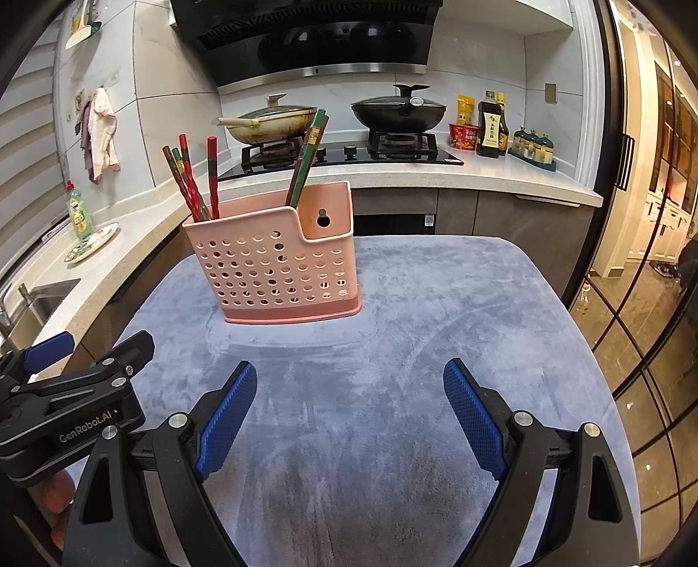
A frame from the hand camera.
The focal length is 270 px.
- How do the pink perforated utensil basket at (x=279, y=266) and the spot at (x=161, y=300) compare, which is closer to the camera?
- the pink perforated utensil basket at (x=279, y=266)
- From the grey-blue cloth at (x=392, y=370), how far is the pink perforated utensil basket at (x=279, y=266)?
- 15.7 centimetres
- Can you tell if the spot at (x=173, y=182) is closer to the camera than the spot at (x=261, y=333)?
- no
- Is it the spot at (x=308, y=290) or the grey-blue cloth at (x=392, y=370) that's closer to the camera?
- the grey-blue cloth at (x=392, y=370)
